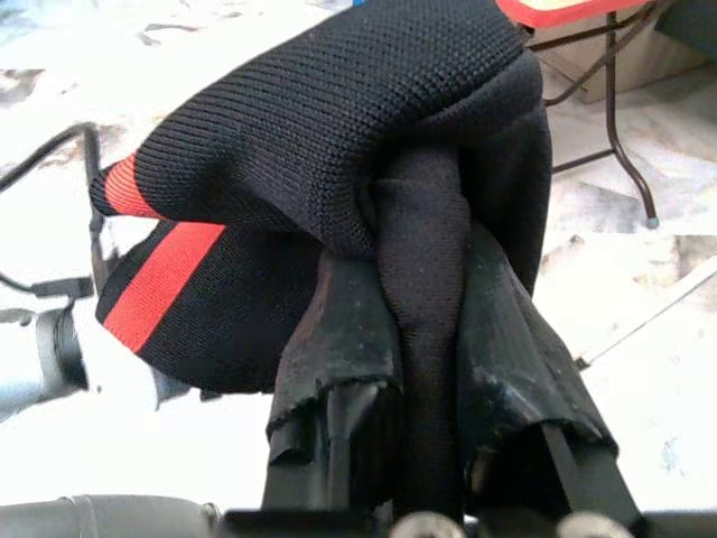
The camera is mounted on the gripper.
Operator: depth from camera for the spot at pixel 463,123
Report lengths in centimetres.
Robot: roughly 6.8 cm
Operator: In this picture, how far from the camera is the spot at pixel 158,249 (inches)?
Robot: roughly 4.6 in
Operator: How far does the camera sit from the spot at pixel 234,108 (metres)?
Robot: roughly 0.067 m
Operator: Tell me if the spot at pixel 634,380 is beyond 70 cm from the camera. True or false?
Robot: true
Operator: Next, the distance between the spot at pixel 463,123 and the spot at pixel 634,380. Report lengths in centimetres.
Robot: roughly 102.1 cm
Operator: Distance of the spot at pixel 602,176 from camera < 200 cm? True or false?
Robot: true
